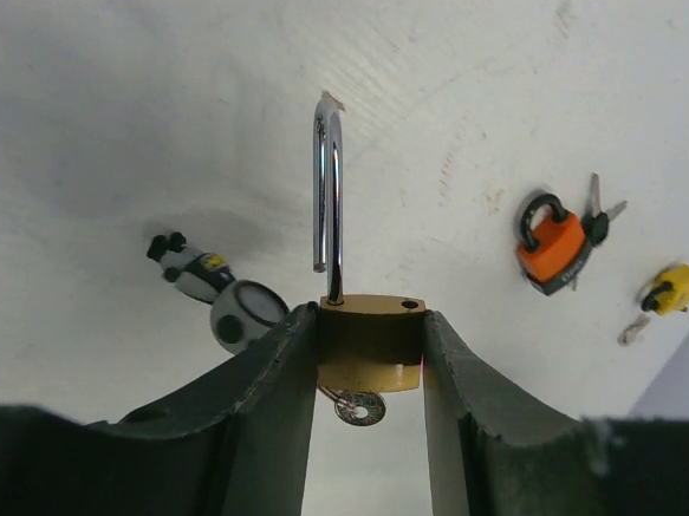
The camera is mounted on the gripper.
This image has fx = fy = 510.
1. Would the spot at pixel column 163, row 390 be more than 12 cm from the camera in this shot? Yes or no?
Yes.
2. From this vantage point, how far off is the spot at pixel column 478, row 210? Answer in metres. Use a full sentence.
The z-distance from the camera to the spot at pixel column 478, row 210 is 0.28 m.
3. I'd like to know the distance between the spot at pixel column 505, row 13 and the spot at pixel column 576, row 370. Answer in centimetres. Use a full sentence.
Measured in 3D, the distance from the spot at pixel column 505, row 13 to the spot at pixel column 576, row 370 is 39 cm.
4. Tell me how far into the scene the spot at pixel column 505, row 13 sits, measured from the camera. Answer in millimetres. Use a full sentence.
The spot at pixel column 505, row 13 appears at a camera distance of 216 mm.
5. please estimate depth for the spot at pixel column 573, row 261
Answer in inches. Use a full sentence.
In this image, the depth of the spot at pixel column 573, row 261 is roughly 12 in.
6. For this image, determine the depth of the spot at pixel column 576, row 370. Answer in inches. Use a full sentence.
The spot at pixel column 576, row 370 lies at roughly 19 in from the camera.
